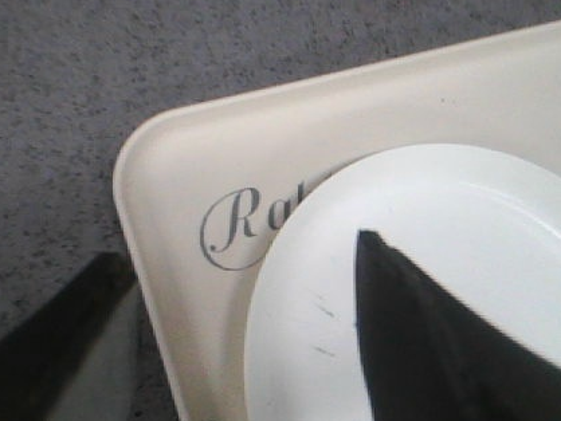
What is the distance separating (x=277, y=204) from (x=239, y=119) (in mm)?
41

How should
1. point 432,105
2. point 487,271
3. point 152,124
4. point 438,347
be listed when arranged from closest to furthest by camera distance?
point 438,347 → point 152,124 → point 487,271 → point 432,105

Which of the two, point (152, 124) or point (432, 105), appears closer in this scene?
point (152, 124)

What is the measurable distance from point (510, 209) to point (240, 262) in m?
0.119

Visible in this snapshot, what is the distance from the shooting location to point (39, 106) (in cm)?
26.7

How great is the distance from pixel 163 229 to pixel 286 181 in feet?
0.183

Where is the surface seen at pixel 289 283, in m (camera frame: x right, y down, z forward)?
(0.003, 0.028, 0.257)

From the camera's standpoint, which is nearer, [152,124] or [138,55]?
[152,124]

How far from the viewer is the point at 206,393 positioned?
0.246m

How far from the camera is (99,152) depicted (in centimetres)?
26.7

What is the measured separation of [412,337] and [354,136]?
200mm

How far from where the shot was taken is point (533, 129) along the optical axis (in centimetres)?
31.8

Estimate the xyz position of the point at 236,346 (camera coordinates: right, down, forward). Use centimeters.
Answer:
(-1.7, 5.1, 25.4)

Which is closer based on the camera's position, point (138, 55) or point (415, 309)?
point (415, 309)

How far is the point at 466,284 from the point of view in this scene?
281mm

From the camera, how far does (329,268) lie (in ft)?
0.877

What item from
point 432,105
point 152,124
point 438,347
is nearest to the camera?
point 438,347

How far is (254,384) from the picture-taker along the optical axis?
238mm

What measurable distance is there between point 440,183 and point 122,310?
203mm

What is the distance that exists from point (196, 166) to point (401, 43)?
0.406 feet

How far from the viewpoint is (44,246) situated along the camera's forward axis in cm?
25.0

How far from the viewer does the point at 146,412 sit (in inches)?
9.46

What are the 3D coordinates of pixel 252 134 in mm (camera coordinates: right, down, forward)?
(-12, -33, 282)
